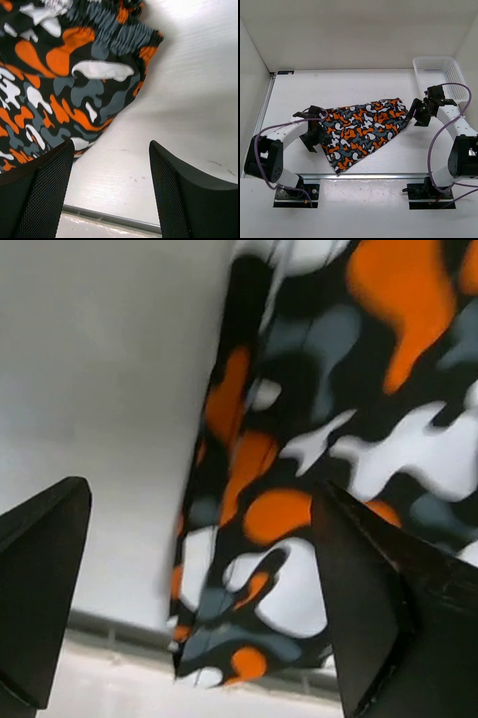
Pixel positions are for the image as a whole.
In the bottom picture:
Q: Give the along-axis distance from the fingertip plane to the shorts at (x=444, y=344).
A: Roughly 2.8 cm.
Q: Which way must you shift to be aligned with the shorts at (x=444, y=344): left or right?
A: Looks like right.
